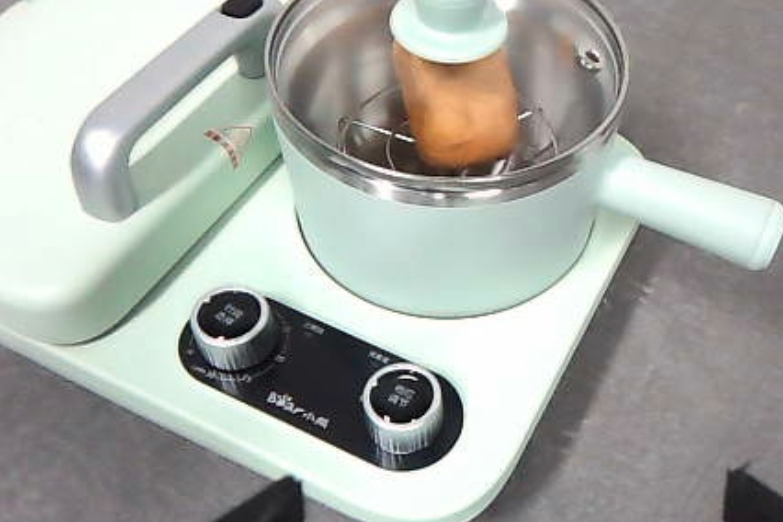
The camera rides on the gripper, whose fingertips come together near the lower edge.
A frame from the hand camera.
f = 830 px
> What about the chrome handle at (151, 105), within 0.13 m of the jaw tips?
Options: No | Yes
No
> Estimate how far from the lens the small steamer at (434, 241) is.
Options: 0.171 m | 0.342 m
0.342 m
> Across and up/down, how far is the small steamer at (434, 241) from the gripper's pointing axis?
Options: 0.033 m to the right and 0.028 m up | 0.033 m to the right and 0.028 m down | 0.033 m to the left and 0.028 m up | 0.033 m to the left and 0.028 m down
0.033 m to the left and 0.028 m down
